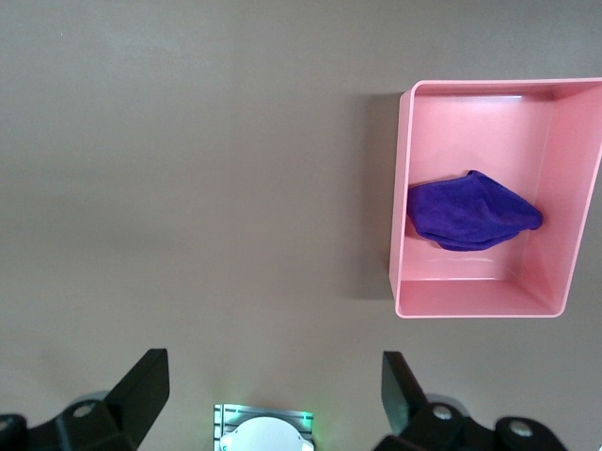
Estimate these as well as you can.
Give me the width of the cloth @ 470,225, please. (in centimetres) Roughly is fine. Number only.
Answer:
12
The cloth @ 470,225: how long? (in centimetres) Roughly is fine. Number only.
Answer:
17
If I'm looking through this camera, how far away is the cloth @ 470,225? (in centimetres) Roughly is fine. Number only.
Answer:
54
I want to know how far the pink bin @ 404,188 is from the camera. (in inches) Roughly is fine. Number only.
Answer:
19
